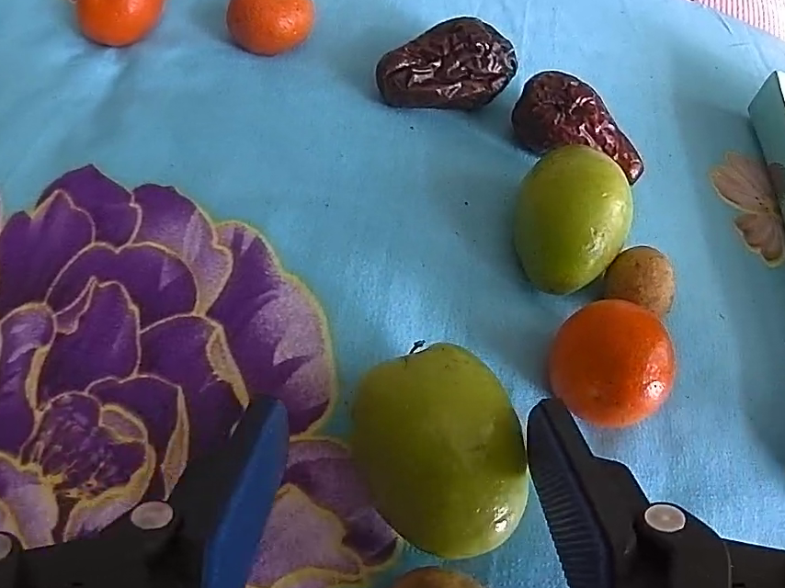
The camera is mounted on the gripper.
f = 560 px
### will need to grip the green fruit seen at x=436, y=425, how wide is it
(A) 24 millimetres
(B) 16 millimetres
(C) 35 millimetres
(C) 35 millimetres

### Please identify which of the yellowish-brown round fruit seen at x=640, y=277 and the green fruit seen at x=436, y=425 is nearest the camera.
(A) the yellowish-brown round fruit
(B) the green fruit
(B) the green fruit

